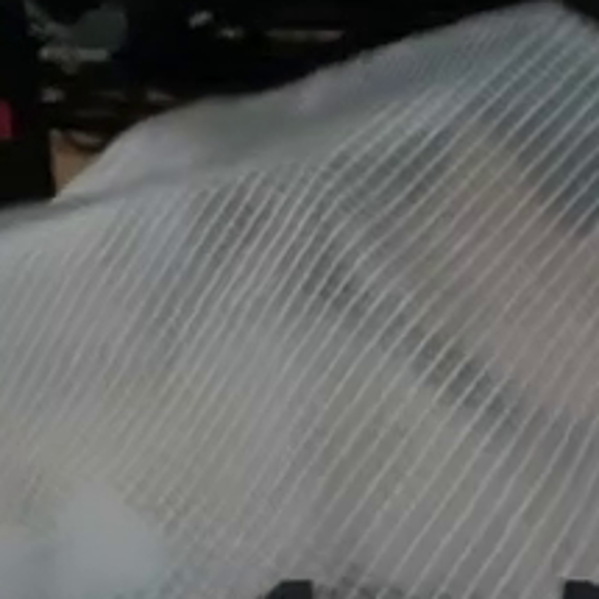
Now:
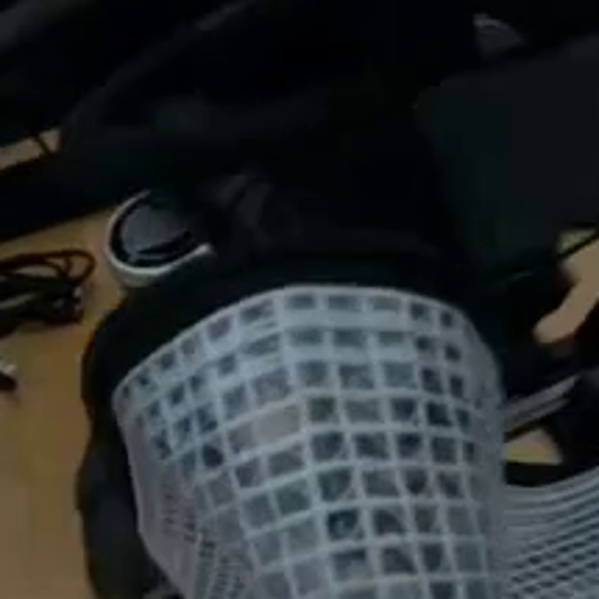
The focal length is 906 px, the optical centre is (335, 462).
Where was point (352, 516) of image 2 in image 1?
moved
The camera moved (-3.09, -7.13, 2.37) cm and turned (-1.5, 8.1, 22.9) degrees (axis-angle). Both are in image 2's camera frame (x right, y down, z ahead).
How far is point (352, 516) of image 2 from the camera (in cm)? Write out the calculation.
Match in image 1: it moved, so can't triangulate
Depth ≈ 7.8 cm
